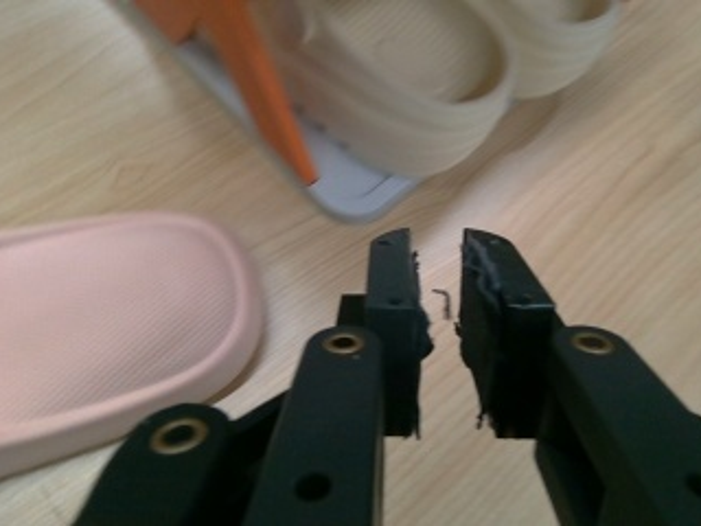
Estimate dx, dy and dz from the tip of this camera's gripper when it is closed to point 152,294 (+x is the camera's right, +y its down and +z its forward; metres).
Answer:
(-0.096, 0.005, 0.080)

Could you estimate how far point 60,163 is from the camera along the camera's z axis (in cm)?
24.1

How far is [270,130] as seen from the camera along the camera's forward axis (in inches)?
8.86

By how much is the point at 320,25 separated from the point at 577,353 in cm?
18.2

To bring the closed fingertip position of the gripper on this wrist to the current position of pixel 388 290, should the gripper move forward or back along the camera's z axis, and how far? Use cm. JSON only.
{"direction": "back", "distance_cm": 2.7}

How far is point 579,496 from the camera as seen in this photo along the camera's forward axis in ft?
0.212

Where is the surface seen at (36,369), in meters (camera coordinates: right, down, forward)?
(-0.112, 0.038, 0.180)

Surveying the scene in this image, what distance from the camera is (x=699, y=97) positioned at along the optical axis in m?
0.309

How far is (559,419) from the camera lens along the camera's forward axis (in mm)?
72

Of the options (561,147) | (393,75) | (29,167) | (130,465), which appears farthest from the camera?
(561,147)

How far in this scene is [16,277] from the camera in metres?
0.190

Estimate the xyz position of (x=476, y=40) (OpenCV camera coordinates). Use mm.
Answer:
(62, -109, 228)

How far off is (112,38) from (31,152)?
0.079 metres

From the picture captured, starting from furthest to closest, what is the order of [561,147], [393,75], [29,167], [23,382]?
[561,147] → [29,167] → [393,75] → [23,382]

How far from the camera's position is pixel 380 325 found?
81 mm

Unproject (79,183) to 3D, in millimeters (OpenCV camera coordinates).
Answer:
(-129, -38, 238)

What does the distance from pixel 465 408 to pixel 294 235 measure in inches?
4.63

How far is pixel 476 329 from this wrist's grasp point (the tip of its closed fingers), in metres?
0.021

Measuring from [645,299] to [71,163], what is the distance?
0.306 meters

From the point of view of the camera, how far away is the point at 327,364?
71mm

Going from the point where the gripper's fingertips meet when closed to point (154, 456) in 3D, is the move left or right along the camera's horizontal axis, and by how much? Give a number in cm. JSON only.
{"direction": "left", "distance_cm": 4.2}

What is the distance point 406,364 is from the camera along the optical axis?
81 millimetres

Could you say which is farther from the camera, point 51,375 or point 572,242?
point 572,242

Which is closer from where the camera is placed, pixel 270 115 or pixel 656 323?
pixel 270 115

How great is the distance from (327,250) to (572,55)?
0.163 meters

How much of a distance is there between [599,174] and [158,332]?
9.96 inches

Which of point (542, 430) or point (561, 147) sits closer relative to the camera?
point (542, 430)
